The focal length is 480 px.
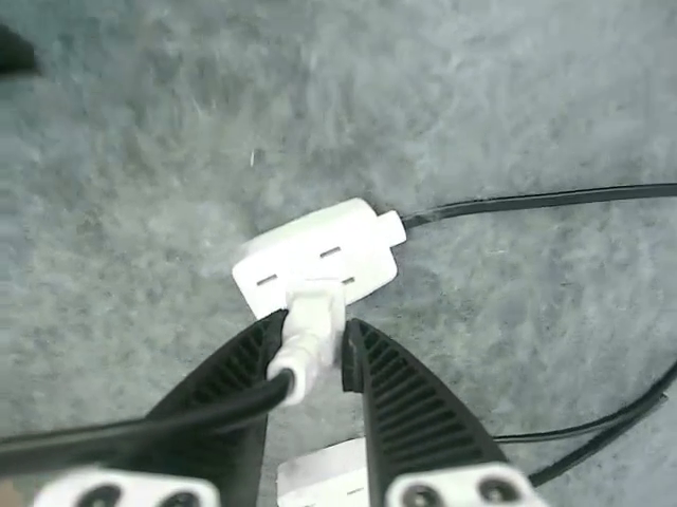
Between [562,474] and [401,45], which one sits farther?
[562,474]

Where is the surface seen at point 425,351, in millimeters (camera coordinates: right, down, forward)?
(30, 38, 189)

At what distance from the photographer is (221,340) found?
0.179 meters

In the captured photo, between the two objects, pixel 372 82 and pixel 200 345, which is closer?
pixel 372 82

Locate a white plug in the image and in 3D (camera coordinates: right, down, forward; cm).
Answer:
(308, 342), at (-1.0, 2.1, 11.2)

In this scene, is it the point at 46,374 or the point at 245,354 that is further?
the point at 46,374

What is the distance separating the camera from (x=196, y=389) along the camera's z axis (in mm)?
95

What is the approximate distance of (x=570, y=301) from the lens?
186 millimetres

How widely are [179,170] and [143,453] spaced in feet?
0.330

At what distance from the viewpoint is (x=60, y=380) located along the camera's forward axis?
7.08 inches

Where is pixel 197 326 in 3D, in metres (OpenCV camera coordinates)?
(-0.056, 0.027, 0.176)

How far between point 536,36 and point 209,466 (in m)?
0.150

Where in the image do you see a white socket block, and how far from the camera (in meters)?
(318,255), 0.151 meters

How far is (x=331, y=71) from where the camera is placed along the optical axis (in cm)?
14.9

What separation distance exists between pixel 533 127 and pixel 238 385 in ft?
0.413

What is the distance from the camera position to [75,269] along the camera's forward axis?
164mm

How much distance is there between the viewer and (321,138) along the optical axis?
0.510ft

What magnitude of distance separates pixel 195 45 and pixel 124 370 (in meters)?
0.119

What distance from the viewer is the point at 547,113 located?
15.9cm
